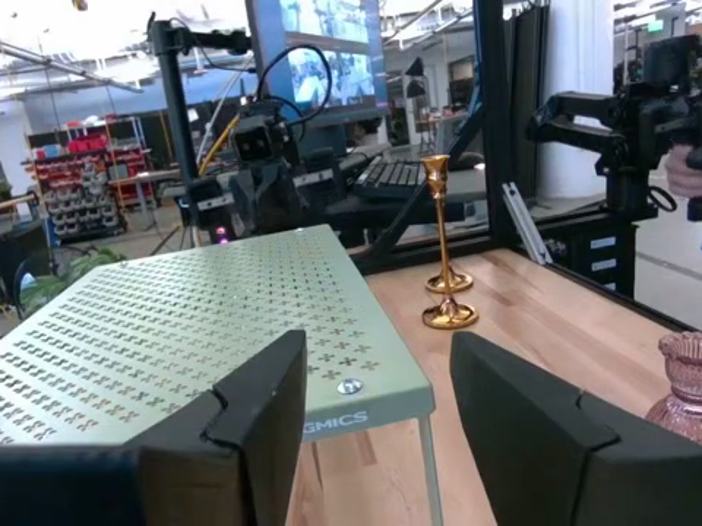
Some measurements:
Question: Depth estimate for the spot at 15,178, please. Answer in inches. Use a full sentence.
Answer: The distance from the camera to the spot at 15,178 is 146.5 in.

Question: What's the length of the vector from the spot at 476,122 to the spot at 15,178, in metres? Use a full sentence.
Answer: The straight-line distance between the spot at 476,122 and the spot at 15,178 is 4.171 m.

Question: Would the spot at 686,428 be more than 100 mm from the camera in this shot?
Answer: Yes.

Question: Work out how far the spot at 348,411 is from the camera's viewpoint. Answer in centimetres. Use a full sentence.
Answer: The spot at 348,411 lies at roughly 18.1 cm from the camera.

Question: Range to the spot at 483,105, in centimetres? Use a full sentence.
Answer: The spot at 483,105 has a depth from the camera of 75.3 cm.

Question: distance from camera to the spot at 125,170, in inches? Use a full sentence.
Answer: The estimated depth of the spot at 125,170 from the camera is 154.7 in.

